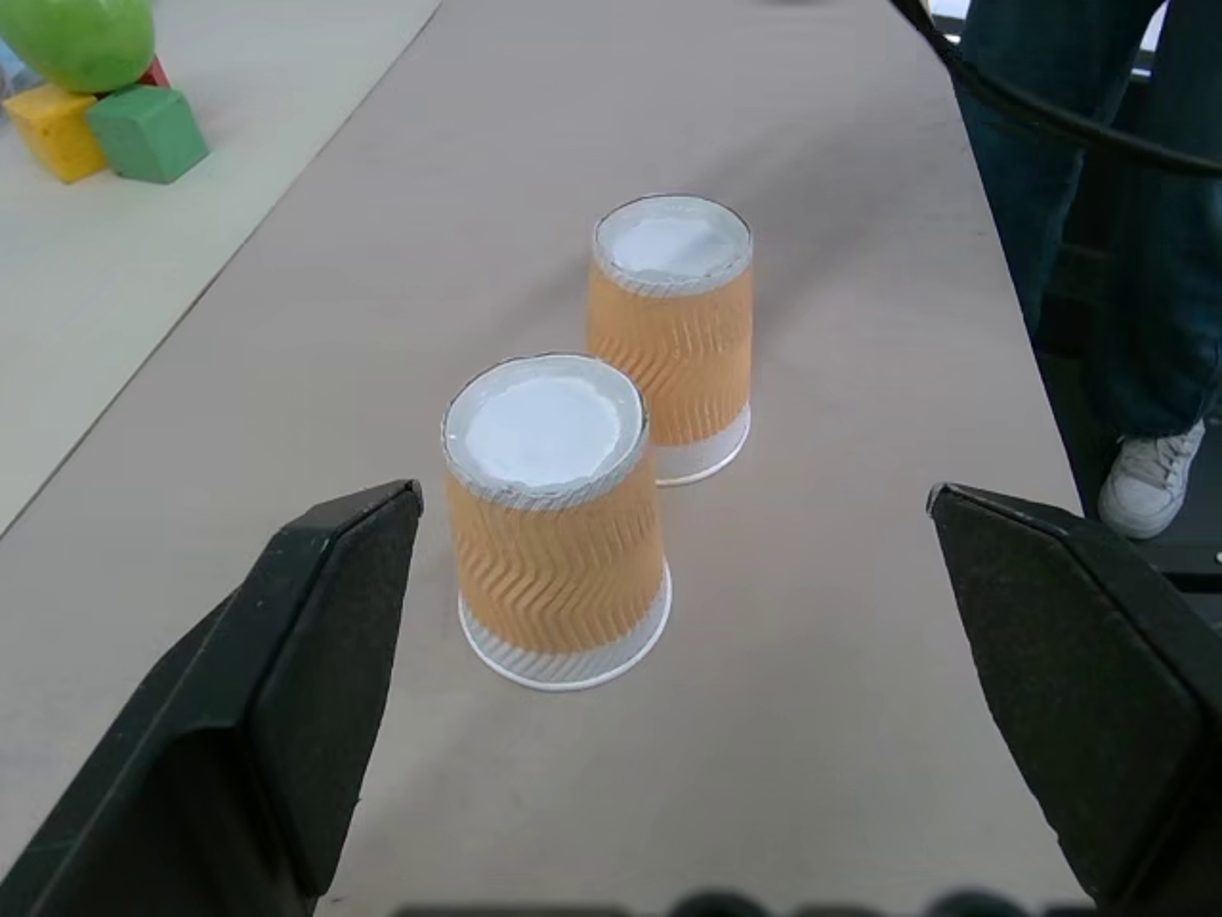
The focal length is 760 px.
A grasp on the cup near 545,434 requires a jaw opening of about 5.5 centimeters.
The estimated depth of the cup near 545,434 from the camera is 19.4 centimeters.
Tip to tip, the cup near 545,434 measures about 10.2 centimeters.
